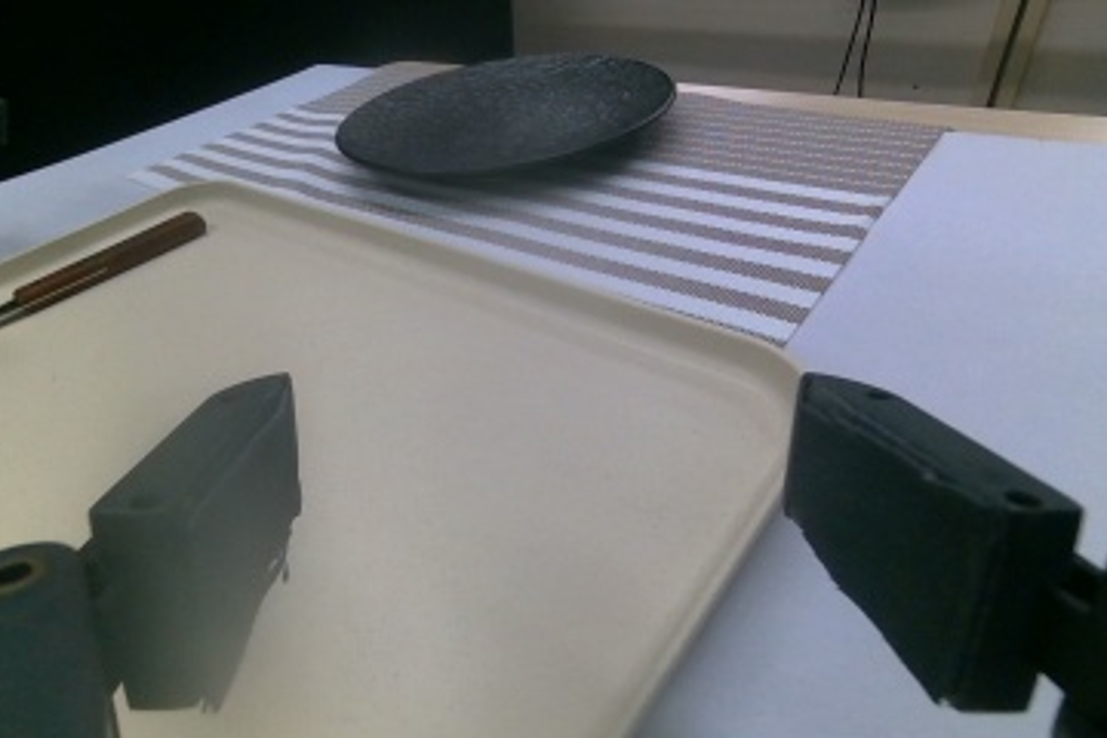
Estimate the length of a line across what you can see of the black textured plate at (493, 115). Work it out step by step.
Real size ~ 20.0 cm
Opposite edges: (341, 149), (668, 79)
Apparent size = sqrt((668 - 341)**2 + (149 - 79)**2) = 334 px
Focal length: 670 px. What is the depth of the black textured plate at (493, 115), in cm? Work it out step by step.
Distance = focal length * real size / apparent size = 670 * 20.0 / 334 = 40.1 cm
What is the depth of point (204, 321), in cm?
29.1
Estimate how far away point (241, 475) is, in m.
0.077
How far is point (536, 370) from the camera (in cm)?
23.0
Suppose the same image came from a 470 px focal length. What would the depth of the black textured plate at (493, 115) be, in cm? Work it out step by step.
Distance = focal length * real size / apparent size = 470 * 20.0 / 334 = 28.1 cm
